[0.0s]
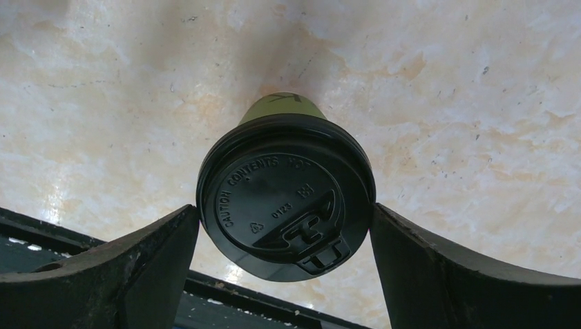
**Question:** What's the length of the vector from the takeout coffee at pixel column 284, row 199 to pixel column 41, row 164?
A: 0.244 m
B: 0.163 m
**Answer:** A

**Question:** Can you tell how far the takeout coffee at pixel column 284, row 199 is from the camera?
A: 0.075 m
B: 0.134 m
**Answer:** B

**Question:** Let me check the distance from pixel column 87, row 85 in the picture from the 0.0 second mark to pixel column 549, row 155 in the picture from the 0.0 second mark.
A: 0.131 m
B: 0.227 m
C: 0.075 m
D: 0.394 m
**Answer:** D

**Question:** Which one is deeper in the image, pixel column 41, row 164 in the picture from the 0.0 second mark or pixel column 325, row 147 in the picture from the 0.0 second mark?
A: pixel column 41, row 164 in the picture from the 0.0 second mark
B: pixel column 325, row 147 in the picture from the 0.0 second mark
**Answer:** A

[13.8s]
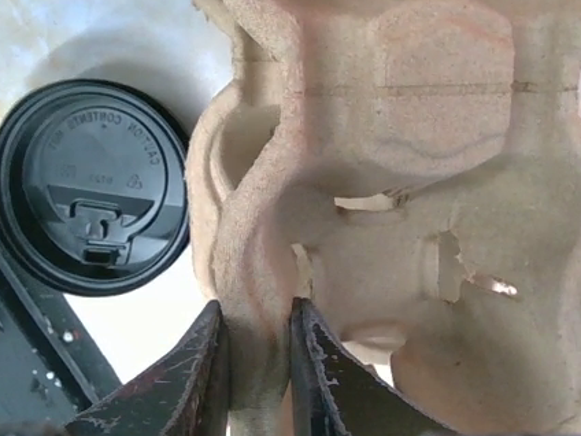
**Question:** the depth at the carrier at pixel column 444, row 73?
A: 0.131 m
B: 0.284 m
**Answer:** A

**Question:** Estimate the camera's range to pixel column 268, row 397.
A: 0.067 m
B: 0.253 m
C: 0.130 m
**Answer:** C

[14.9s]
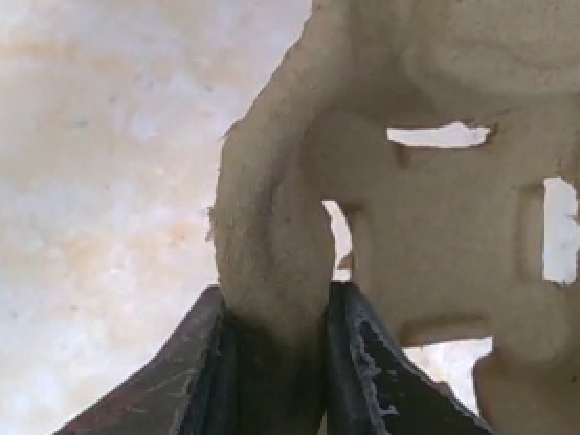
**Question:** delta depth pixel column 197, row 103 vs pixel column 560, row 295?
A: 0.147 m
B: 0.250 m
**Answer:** B

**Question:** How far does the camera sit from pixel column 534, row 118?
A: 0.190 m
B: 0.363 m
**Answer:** A

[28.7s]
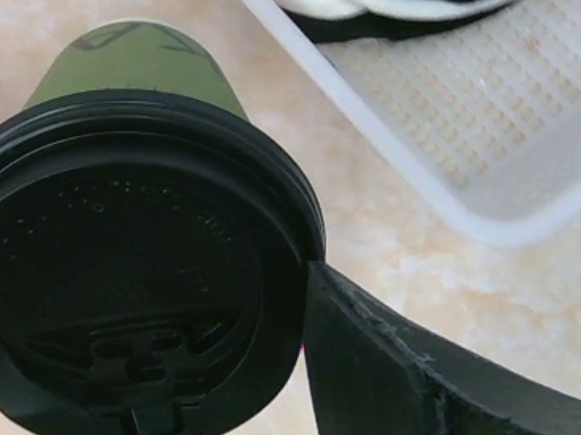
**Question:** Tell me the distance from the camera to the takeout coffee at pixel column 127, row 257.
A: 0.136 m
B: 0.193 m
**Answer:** A

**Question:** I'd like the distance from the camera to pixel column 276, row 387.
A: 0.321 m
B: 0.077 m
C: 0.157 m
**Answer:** C

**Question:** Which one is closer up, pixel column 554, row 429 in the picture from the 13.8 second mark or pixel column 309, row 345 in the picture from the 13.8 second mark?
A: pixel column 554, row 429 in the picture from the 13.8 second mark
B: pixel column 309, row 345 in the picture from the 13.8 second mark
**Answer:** B

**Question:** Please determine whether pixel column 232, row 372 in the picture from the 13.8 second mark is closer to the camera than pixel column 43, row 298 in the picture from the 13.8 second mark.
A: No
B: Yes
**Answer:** B

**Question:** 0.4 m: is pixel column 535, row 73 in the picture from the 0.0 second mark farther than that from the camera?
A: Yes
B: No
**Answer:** B

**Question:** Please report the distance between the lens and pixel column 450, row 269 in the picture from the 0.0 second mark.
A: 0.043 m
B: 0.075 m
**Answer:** B

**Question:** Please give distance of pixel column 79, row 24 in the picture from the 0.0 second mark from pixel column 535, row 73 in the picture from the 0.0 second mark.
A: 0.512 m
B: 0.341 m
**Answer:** B

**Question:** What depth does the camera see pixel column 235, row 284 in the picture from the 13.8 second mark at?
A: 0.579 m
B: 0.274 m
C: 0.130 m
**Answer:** C

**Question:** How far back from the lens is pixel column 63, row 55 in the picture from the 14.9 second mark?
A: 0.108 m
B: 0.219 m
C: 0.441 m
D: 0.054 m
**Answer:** C

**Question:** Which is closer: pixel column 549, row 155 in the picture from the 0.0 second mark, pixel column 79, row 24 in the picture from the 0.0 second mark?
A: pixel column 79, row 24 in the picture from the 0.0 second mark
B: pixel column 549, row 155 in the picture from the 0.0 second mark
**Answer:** A

